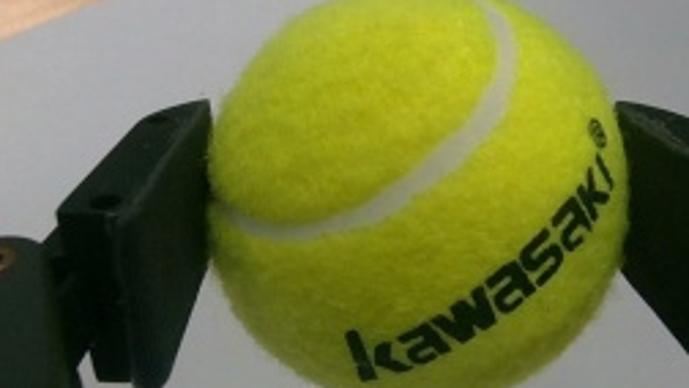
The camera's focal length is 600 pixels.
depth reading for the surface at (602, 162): 3.5 inches
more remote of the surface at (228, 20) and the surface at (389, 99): the surface at (228, 20)
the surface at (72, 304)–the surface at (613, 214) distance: 3.1 inches
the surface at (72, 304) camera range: 3.1 inches
